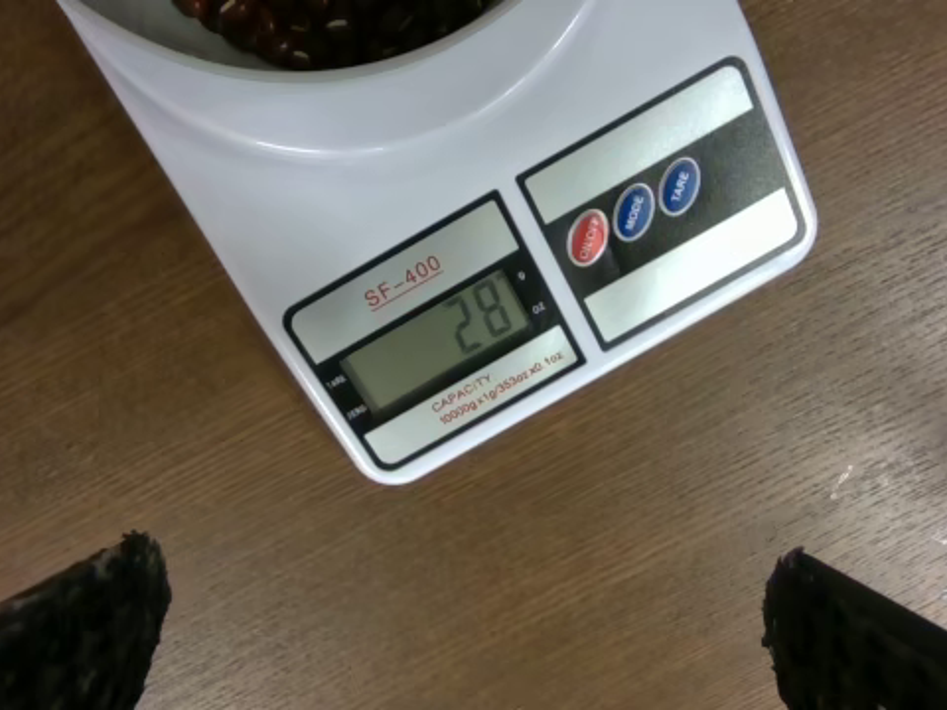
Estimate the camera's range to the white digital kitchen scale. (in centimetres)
17.3 centimetres
